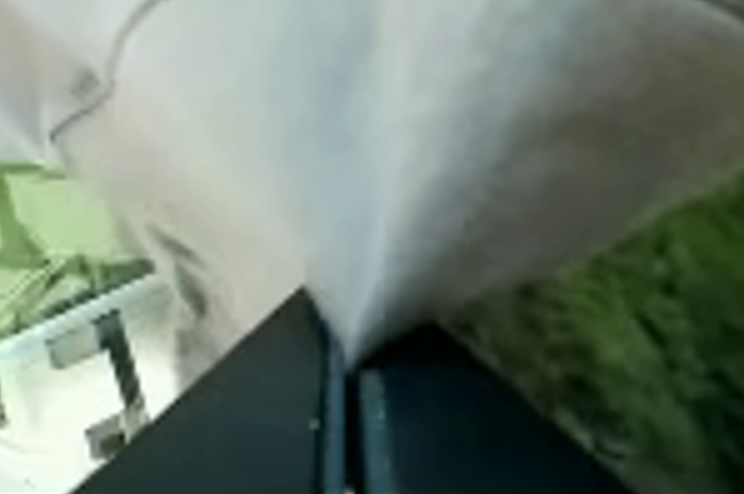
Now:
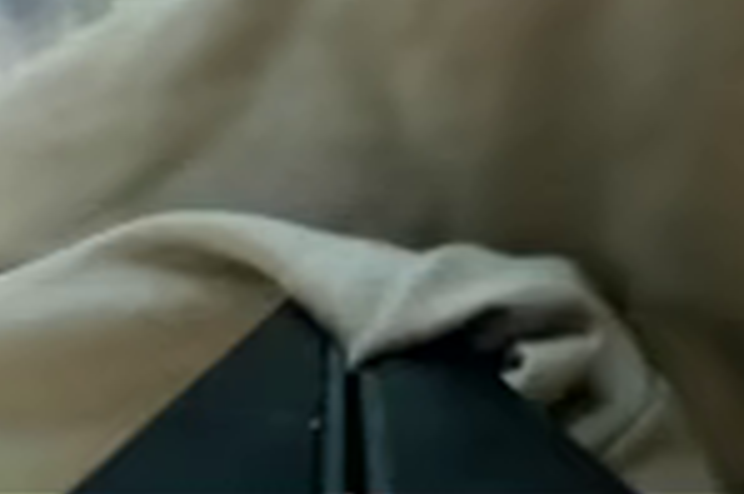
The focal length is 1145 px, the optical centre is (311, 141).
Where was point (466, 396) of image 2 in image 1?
on the gripper
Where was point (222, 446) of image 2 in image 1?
on the gripper
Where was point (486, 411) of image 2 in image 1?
on the gripper
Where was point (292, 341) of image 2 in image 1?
on the gripper
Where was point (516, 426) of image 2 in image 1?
on the gripper
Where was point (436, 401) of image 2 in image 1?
on the gripper
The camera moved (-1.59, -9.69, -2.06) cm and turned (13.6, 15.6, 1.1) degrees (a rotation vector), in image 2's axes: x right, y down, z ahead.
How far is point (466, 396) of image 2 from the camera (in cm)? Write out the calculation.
Same point in image 1: it moves with the camera, so can't triangulate
Depth by eye ≈ 12.4 cm
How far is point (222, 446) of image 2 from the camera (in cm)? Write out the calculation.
Same point in image 1: it moves with the camera, so can't triangulate
Depth by eye ≈ 10.8 cm
